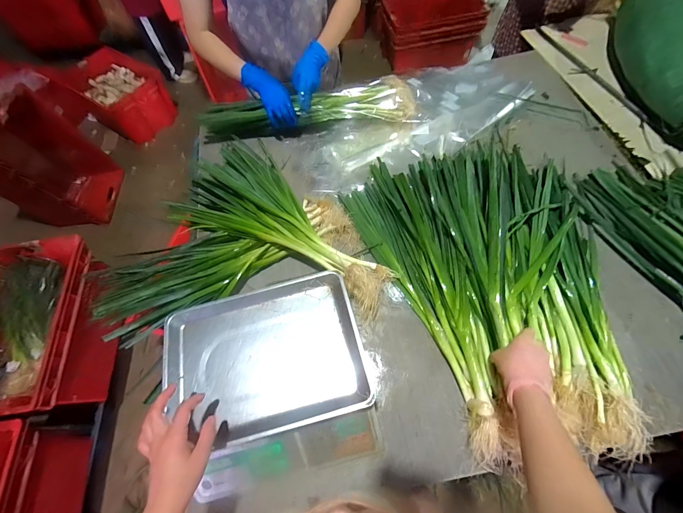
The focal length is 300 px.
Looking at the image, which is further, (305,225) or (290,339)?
(305,225)

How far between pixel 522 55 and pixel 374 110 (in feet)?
1.968

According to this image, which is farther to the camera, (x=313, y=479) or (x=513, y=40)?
(x=513, y=40)

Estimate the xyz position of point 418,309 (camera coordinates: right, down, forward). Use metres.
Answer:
(0.165, 0.115, 0.654)

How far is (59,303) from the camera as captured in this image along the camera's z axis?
1.062 metres

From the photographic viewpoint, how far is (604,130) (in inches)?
32.63

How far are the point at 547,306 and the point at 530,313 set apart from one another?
0.037 metres

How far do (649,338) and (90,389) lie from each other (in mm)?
1651

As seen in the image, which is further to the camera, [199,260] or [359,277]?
[199,260]

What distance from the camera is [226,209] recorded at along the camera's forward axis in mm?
768

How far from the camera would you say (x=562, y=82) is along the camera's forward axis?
940 millimetres

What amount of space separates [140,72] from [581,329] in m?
2.750

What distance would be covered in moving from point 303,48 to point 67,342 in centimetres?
123.7

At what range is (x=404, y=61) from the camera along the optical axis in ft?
6.394

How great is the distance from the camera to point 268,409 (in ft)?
1.637

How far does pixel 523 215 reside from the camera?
0.670 meters

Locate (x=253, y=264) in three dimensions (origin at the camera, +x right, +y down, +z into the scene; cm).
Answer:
(-21.0, 2.0, 72.2)

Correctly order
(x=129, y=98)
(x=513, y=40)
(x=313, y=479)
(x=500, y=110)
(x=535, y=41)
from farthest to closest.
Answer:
(x=129, y=98)
(x=513, y=40)
(x=535, y=41)
(x=500, y=110)
(x=313, y=479)

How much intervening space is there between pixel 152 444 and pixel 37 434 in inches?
36.50

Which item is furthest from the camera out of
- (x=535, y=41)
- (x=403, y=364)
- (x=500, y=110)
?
(x=535, y=41)

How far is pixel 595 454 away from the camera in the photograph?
0.508 metres

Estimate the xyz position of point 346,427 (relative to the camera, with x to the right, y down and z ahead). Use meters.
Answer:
(0.008, 0.282, 0.501)

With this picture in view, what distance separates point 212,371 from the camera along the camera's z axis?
0.526 meters
